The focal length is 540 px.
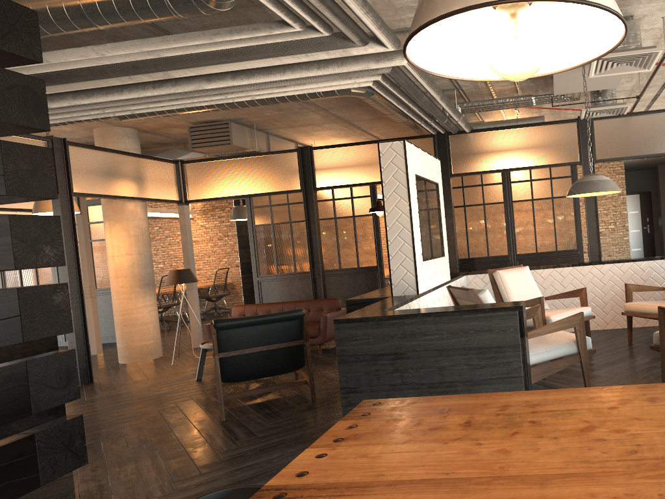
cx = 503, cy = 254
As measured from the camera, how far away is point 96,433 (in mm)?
4189

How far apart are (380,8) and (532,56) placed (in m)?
3.86

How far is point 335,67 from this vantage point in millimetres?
4377

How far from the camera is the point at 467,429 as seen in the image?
1.32m

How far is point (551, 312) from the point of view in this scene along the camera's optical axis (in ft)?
17.6

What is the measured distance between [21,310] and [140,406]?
242 centimetres

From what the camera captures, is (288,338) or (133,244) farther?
(133,244)

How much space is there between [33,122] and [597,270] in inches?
208

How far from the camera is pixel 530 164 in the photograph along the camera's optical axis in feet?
24.2

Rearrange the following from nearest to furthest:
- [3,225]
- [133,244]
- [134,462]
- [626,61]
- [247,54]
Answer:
[3,225]
[134,462]
[247,54]
[626,61]
[133,244]

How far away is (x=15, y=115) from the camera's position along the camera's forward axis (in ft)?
9.49

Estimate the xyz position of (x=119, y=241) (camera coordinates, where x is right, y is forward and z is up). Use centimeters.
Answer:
(-502, 707, 18)

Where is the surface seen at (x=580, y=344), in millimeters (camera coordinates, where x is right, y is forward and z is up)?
(564, 3973, -655)

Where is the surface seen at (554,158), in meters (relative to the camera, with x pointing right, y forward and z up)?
(0.68, 7.33, 1.31)

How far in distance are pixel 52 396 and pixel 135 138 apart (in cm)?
546

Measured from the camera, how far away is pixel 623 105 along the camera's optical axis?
6698 mm

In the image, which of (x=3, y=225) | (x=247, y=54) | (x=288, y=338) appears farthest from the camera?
(x=288, y=338)

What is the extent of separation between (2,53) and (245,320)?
222 centimetres

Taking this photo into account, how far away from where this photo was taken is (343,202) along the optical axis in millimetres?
8738

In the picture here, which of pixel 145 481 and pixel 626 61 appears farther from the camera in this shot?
pixel 626 61

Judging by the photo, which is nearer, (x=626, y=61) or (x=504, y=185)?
(x=626, y=61)

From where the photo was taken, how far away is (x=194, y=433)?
13.0ft

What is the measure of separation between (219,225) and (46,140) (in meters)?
7.36
